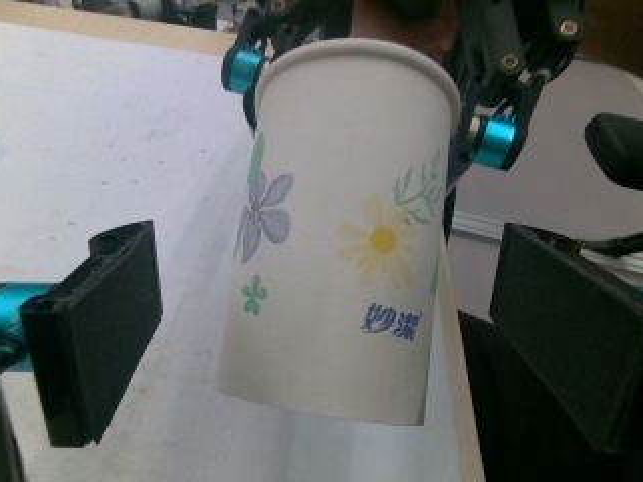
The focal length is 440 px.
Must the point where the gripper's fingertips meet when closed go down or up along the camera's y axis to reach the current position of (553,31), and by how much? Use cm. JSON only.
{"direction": "up", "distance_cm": 7.7}

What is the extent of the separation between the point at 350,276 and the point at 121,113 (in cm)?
33.4

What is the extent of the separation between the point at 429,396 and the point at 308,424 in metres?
0.062

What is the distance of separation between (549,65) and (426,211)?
0.098m

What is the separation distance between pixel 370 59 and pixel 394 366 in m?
0.062

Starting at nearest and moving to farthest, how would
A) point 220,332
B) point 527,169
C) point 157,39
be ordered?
point 220,332 < point 157,39 < point 527,169

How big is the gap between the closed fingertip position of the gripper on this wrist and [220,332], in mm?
125

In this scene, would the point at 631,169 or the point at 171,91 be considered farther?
the point at 171,91

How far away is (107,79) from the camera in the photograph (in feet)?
1.257

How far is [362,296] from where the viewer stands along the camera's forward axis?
8.1cm

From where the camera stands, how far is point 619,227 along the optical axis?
1285 millimetres

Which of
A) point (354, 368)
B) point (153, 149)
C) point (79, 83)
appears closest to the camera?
point (354, 368)

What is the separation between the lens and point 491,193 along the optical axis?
1.326 metres

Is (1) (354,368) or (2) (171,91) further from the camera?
(2) (171,91)

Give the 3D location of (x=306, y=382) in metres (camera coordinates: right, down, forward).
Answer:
(-0.003, 0.026, 0.080)

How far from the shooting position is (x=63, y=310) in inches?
2.48

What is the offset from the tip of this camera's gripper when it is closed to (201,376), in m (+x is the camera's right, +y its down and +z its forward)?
(-0.057, 0.057, 0.088)

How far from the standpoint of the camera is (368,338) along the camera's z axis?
81 mm

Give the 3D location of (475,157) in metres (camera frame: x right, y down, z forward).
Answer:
(0.049, -0.027, 0.144)

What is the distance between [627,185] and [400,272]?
0.336 meters

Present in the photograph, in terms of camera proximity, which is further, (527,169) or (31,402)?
(527,169)

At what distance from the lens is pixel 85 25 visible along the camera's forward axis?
47.8 cm

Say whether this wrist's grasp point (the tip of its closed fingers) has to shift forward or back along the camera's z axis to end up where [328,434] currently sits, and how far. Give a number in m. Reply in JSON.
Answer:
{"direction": "forward", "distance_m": 0.081}

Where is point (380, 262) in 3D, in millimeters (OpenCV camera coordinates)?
(11, 4, 83)

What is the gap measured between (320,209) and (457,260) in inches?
42.65

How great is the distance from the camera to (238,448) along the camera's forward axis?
18.3 cm

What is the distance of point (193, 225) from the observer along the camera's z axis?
27.0 centimetres
